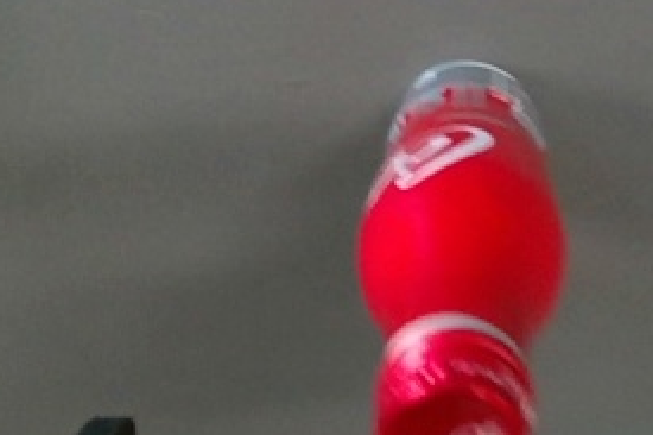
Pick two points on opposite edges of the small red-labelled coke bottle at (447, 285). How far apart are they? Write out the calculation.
True size ≈ 4.3 cm
Edge pixels: (362, 285), (559, 285)
Size in the image = 559 − 362 = 197 px
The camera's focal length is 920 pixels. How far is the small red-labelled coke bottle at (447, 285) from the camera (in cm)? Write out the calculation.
Depth = focal length × true size ÷ size in the image = 920 × 4.3 ÷ 197 = 20.1 cm
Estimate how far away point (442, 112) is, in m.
0.259
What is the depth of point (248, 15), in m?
0.305
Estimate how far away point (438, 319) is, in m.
0.163
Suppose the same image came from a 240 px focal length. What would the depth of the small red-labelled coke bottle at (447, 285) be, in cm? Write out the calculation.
Depth = focal length × true size ÷ size in the image = 240 × 4.3 ÷ 197 = 5.2 cm
